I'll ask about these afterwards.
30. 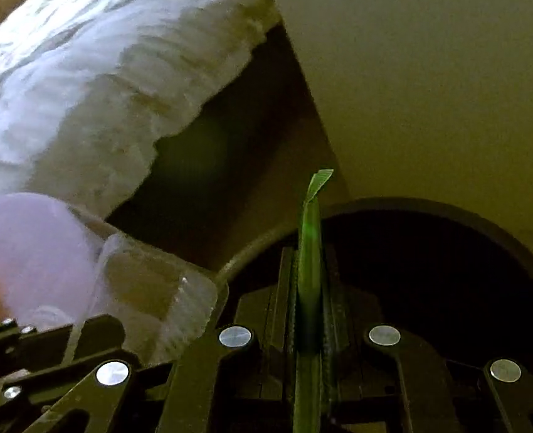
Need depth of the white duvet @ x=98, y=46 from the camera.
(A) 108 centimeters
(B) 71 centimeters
(B)

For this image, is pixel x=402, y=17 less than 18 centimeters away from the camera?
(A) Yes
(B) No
(B)

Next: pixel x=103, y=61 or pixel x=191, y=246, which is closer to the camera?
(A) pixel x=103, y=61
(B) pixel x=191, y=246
(A)

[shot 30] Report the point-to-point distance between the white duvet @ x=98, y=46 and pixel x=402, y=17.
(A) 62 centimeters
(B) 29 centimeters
(A)

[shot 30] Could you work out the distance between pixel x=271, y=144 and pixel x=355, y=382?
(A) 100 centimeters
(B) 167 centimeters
(A)

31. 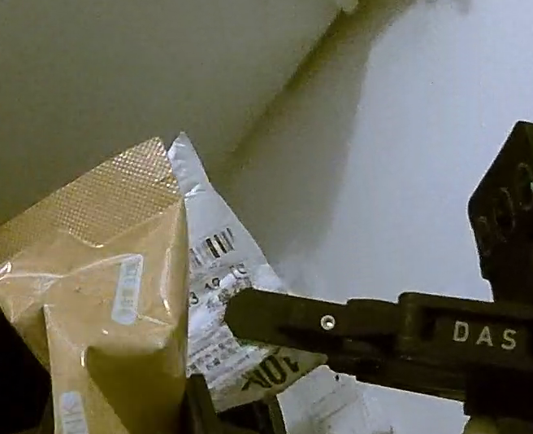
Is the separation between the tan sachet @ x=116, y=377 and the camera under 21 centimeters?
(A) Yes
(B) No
(A)

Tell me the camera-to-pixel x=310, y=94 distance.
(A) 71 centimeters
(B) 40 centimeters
(A)

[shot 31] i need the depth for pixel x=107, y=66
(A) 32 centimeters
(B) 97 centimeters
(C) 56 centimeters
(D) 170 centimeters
(C)

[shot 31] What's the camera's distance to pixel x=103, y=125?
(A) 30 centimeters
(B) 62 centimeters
(B)

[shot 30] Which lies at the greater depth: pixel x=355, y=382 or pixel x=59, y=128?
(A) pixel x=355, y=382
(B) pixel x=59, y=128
(B)

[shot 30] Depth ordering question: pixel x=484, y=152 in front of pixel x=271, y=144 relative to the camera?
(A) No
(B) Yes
(B)

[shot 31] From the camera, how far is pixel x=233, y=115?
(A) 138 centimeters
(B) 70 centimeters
(B)

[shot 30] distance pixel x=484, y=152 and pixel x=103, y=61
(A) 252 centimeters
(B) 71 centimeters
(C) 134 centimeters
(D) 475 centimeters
(B)

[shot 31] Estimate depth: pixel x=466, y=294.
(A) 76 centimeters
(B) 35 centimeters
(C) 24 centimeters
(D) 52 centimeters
(D)

